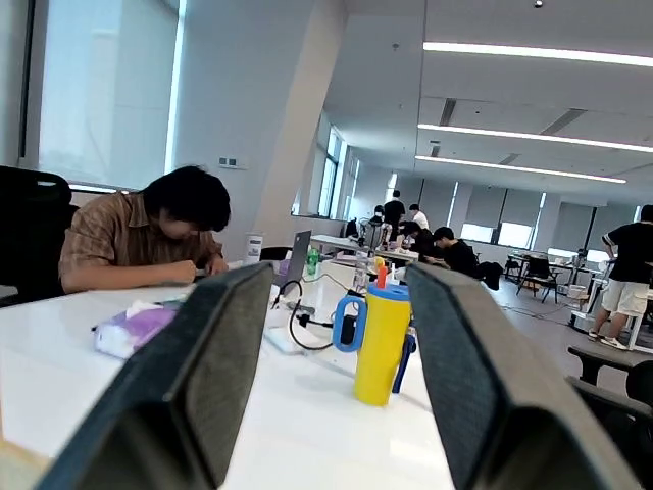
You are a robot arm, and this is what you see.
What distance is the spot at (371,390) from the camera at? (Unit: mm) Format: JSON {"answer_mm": 535}
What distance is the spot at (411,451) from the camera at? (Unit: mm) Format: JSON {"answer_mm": 447}
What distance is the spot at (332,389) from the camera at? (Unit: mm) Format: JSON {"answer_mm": 568}
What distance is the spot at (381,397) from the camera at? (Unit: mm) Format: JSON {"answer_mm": 534}
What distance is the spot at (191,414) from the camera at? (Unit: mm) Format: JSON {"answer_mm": 56}
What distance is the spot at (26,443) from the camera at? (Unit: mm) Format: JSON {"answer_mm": 350}
